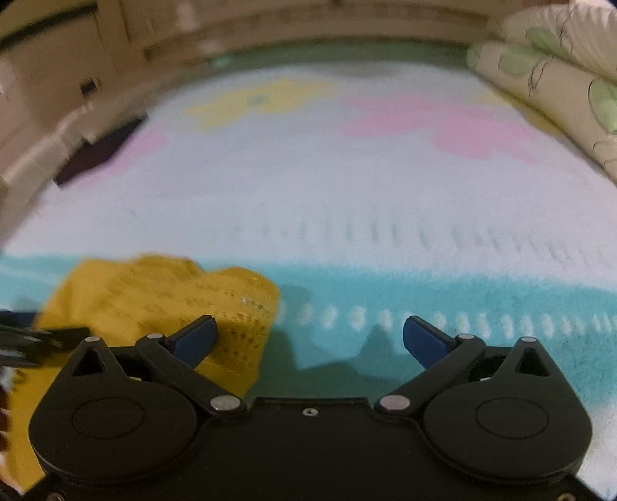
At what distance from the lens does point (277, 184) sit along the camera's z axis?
295 millimetres

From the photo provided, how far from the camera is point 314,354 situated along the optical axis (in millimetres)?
169

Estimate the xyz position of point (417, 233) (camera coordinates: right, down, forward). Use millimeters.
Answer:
(87, -20, 225)

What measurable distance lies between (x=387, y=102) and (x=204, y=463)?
52.5 centimetres

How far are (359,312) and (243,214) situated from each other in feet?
0.497

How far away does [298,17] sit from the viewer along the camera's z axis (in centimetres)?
77.4

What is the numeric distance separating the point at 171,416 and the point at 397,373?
134 millimetres

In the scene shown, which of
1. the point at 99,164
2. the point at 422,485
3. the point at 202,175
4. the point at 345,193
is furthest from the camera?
the point at 99,164

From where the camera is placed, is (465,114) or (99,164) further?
(99,164)

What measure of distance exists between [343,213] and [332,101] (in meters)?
0.321

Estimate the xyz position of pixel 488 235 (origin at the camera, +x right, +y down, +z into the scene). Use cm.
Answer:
(15.1, -1.9, 21.4)

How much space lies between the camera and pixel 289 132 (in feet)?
1.275

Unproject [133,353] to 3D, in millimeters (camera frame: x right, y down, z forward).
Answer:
(-59, 32, 78)

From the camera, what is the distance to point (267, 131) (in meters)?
0.401

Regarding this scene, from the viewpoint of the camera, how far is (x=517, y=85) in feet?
1.224

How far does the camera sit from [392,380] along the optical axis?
5.89 inches

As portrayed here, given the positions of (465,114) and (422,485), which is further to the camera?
(465,114)

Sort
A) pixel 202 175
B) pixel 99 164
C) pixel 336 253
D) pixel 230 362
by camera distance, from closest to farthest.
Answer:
pixel 230 362, pixel 336 253, pixel 202 175, pixel 99 164

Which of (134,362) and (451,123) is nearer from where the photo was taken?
(134,362)

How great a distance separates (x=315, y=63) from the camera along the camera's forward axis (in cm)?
67.8

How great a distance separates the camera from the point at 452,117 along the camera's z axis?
0.383 meters

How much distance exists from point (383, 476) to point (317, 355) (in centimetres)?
13.3

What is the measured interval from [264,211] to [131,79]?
1041mm
